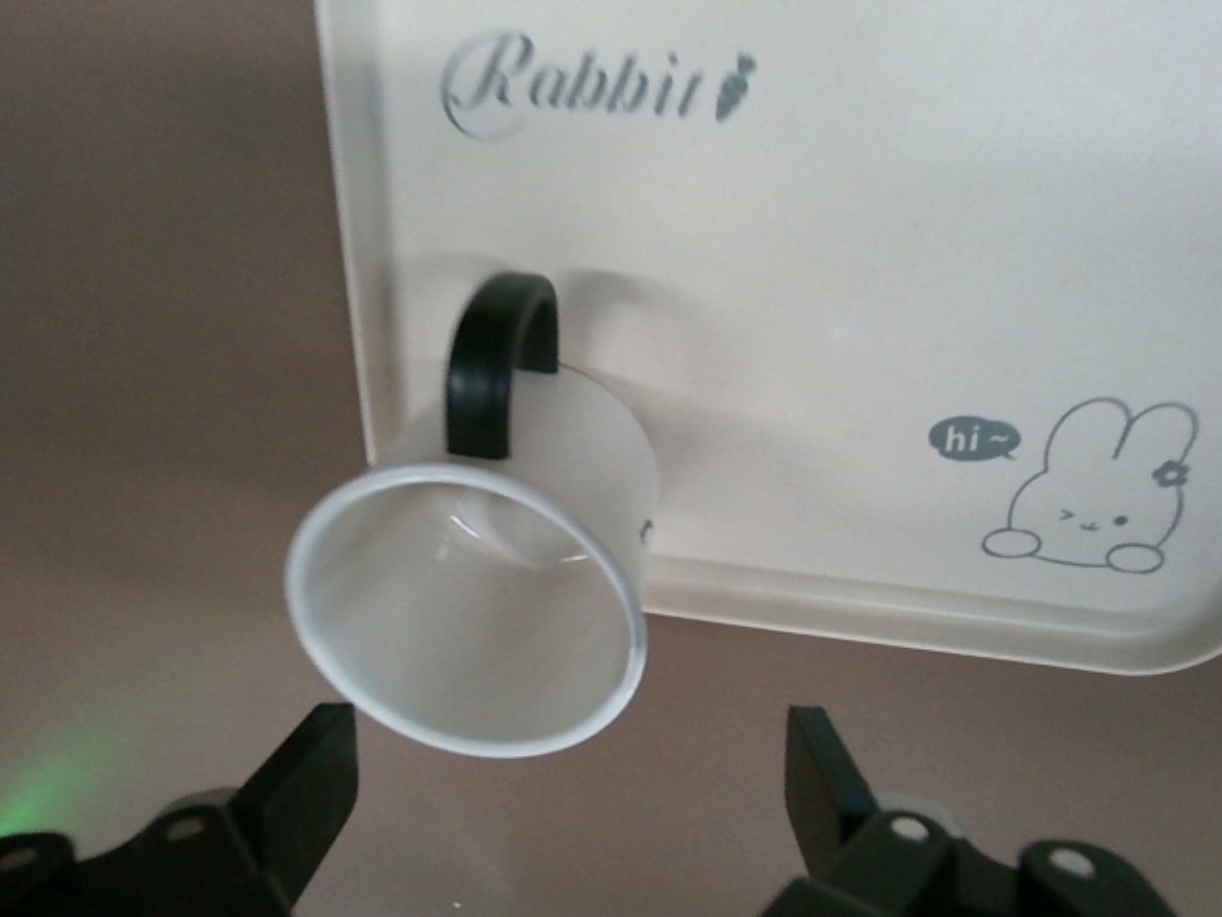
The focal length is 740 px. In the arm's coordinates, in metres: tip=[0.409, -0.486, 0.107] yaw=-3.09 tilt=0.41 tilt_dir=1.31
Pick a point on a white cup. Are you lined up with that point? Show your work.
White cup: pixel (478, 612)
Going straight down, the gripper lands at: (628, 495)
Offset right in the picture ≈ -0.045 m
Offset up in the picture ≈ -0.022 m
Picture right, in the arm's axes = (cos(yaw), sin(yaw)) = (cos(-3.09), sin(-3.09)) = (-0.999, -0.052)
Picture up, in the arm's axes = (-sin(yaw), cos(yaw)) = (0.052, -0.999)
Move = offset right × picture right + offset up × picture up = -0.045 × (-0.999, -0.052) + (-0.022) × (0.052, -0.999) = (0.044, 0.024) m
New position = tip + move = (0.409, -0.486) + (0.044, 0.024) = (0.453, -0.462) m
Distance to move = √(0.044² + 0.024²) = 0.050 m
Lined up (within 0.02 m)? 0.050 ≥ 0.02, so no
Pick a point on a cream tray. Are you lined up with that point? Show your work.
Cream tray: pixel (917, 251)
Going straight down, the gripper lands at: (628, 495)
Offset right in the picture ≈ 0.085 m
Offset up in the picture ≈ 0.087 m
Picture right, in the arm's axes = (cos(yaw), sin(yaw)) = (cos(-3.09), sin(-3.09)) = (-0.999, -0.052)
Picture up, in the arm's axes = (-sin(yaw), cos(yaw)) = (0.052, -0.999)
Move = offset right × picture right + offset up × picture up = 0.085 × (-0.999, -0.052) + 0.087 × (0.052, -0.999) = (-0.080, -0.091) m
New position = tip + move = (0.409, -0.486) + (-0.080, -0.091) = (0.329, -0.577) m
Distance to move = √((-0.080)² + (-0.091)²) = 0.121 m
Lined up (within 0.02 m)? 0.121 ≥ 0.02, so no
